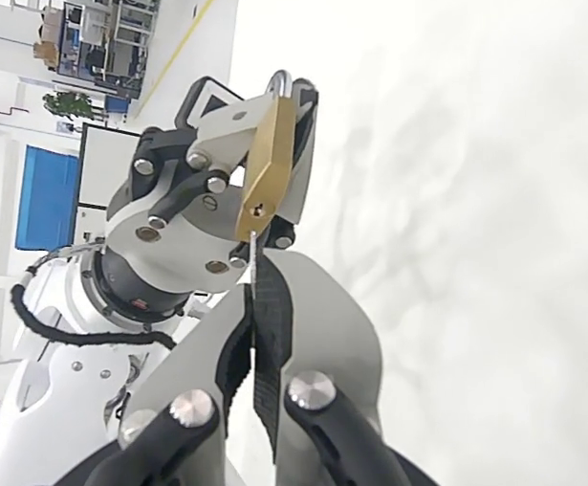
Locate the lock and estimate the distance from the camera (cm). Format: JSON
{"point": [268, 166], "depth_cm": 15.7}

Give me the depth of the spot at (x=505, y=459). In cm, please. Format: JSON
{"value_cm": 20.5}

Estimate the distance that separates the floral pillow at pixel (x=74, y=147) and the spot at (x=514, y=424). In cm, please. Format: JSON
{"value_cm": null}

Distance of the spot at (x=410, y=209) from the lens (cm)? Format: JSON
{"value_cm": 27.9}

